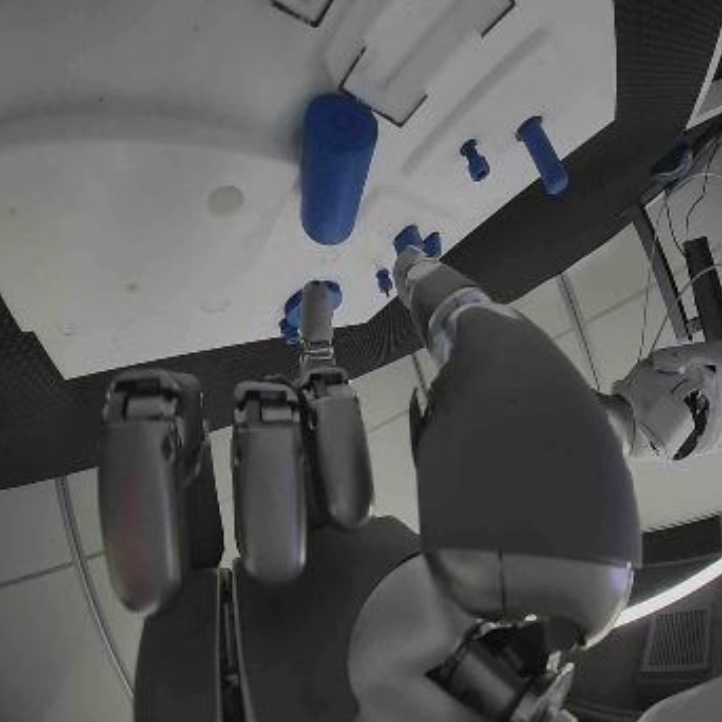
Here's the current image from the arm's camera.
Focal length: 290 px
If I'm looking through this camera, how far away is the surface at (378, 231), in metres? 0.221 metres.
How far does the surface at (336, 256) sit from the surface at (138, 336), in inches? 6.9 inches.
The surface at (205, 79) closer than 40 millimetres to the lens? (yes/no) No.
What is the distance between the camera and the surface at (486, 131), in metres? 0.149 metres.
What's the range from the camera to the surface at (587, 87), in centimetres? 12.6 centimetres.
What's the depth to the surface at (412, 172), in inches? 6.7 inches.
